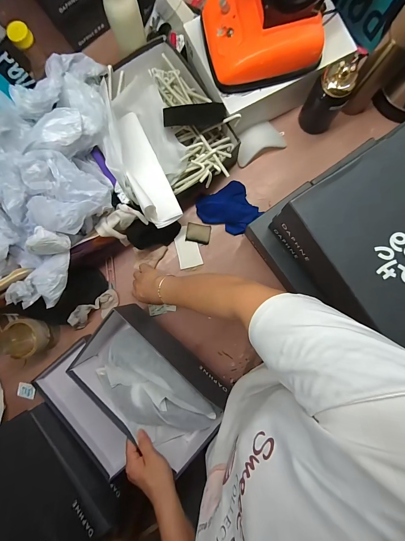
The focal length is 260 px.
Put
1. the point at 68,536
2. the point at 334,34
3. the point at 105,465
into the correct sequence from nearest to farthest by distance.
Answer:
the point at 68,536
the point at 334,34
the point at 105,465

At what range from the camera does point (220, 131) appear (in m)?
0.605

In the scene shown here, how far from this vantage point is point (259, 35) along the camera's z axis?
459mm

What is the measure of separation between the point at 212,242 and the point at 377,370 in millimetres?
487

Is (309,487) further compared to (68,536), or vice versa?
(68,536)

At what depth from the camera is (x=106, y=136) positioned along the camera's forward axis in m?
0.466

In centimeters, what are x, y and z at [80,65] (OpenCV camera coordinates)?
(-24.7, -41.5, 52.0)

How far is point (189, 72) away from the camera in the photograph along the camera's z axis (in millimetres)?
583

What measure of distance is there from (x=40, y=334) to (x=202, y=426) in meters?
0.406

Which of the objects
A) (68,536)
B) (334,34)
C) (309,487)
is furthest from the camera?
(334,34)

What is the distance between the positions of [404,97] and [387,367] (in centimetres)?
70.0

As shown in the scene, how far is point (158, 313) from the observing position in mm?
623

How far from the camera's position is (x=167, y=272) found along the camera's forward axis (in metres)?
0.642

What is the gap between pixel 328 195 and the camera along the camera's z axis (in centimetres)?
35.2

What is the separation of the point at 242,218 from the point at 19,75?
1.670ft

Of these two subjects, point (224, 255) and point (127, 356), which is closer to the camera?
point (127, 356)

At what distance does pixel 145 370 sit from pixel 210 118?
0.591 metres

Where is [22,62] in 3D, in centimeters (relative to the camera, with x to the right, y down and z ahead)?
(-36.6, -42.2, 52.2)

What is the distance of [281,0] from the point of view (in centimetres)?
41.1

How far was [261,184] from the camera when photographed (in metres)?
0.633

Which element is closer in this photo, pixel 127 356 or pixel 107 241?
pixel 127 356

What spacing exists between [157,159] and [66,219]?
22.2cm

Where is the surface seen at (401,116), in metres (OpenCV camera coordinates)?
(0.464, -0.358, 0.599)
